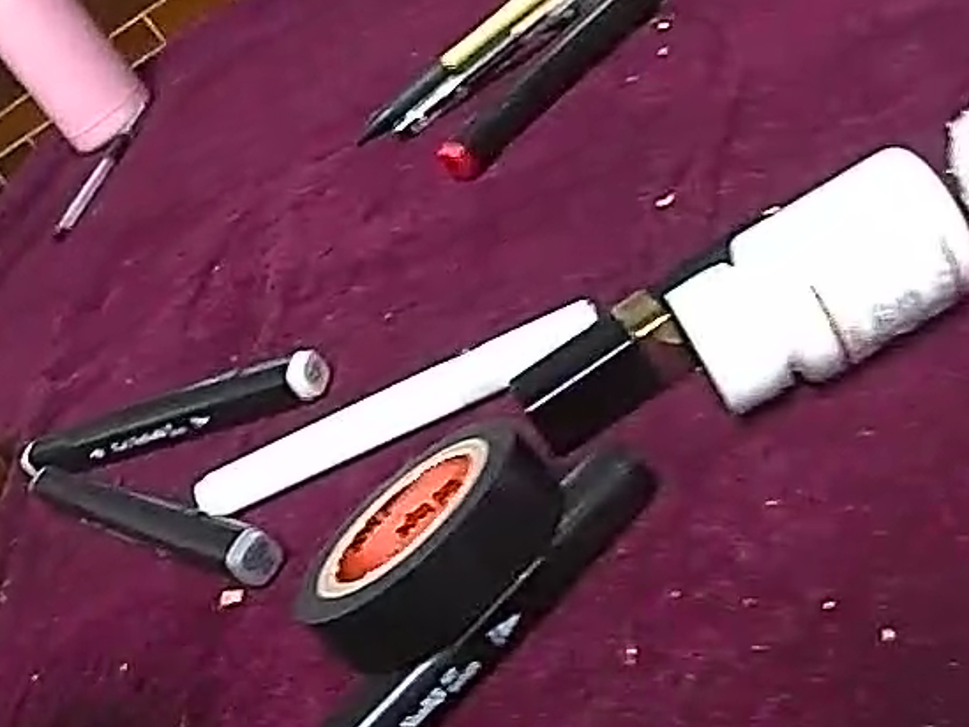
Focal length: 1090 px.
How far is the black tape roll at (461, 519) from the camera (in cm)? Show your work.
Actual size ≈ 5.8 cm
Edges: (331, 650), (532, 449)
Apparent size = sqrt((532 - 331)^2 + (650 - 449)^2) = 284 px
Distance = focal length * actual size / apparent size = 1090 * 5.8 / 284 = 22.3 cm
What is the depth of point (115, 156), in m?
0.66
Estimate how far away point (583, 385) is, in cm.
24.6
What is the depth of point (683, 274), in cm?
24.8
